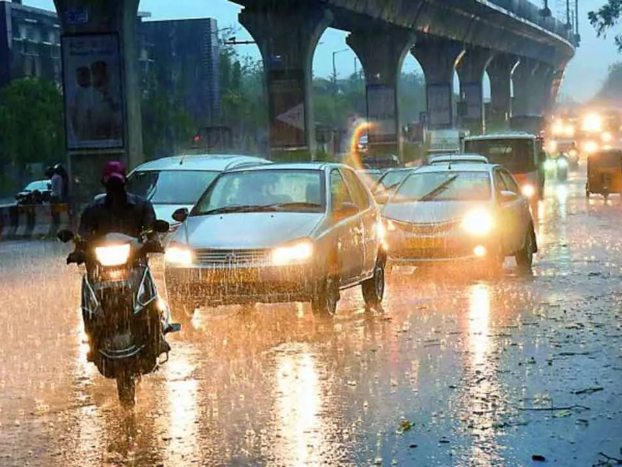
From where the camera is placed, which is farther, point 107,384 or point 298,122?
point 298,122

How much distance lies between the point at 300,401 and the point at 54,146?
72.2m

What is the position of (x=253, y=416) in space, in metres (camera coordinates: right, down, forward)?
(-0.36, 1.14, 8.25)

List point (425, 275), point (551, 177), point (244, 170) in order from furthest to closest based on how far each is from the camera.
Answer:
point (551, 177) → point (425, 275) → point (244, 170)

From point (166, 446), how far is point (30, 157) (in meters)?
74.0

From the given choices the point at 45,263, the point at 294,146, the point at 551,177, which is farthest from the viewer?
the point at 551,177

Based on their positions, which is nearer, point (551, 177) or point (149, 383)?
point (149, 383)

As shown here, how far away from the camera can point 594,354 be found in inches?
420

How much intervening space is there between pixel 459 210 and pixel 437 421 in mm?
10211

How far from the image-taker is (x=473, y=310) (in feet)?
45.5

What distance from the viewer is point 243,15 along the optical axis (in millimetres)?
48088

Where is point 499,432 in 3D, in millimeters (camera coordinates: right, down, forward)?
(1089, 1145, 7693)

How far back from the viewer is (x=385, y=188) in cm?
2658

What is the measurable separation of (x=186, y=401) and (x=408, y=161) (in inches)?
2494

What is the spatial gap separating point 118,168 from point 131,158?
25.6 metres

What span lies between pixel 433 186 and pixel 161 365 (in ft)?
31.0

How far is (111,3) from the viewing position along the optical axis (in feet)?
110

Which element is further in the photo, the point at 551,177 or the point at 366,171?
the point at 551,177

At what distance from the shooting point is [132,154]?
3451cm

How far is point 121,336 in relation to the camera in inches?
331

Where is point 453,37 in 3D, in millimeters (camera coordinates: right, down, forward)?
(7694, -10523, 71842)

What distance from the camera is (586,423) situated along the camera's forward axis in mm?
7957

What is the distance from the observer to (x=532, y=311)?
13661 mm
